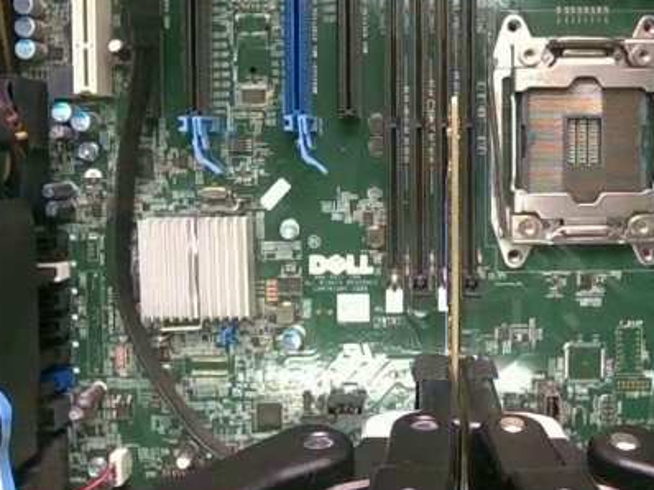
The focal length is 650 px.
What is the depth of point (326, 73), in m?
0.266
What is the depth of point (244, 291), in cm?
26.2
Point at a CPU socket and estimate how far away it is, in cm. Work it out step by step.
Location: (580, 153)
Edge pixels: (581, 37), (584, 244)
Span in the image = sqrt((584 - 581)**2 + (244 - 37)**2) = 207 px
Physical span ~ 8.5 cm
Depth = focal length * physical span / span in the image = 650 * 8.5 / 207 = 26.7 cm
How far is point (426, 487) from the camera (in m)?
0.086
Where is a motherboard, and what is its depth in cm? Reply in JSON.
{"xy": [431, 137], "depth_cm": 26.6}
